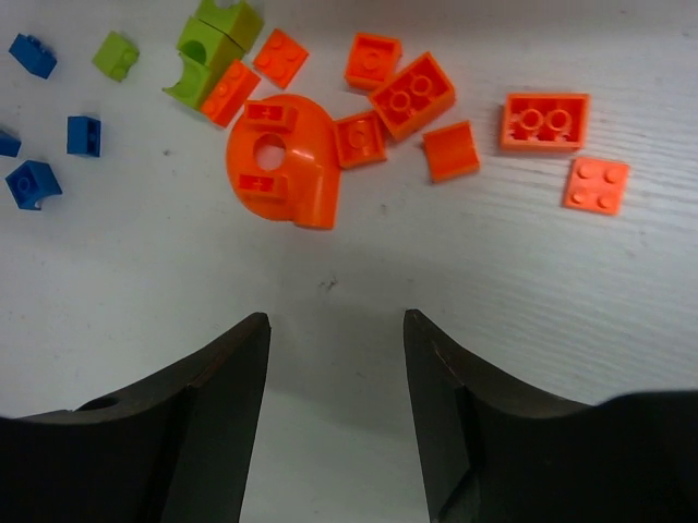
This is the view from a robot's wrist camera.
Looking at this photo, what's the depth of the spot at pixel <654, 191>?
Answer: It's roughly 0.133 metres from the lens.
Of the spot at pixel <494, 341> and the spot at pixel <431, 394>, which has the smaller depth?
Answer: Looks like the spot at pixel <431, 394>.
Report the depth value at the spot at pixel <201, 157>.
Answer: 0.172 metres, roughly.
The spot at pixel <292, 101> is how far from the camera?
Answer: Looks like 0.154 metres.
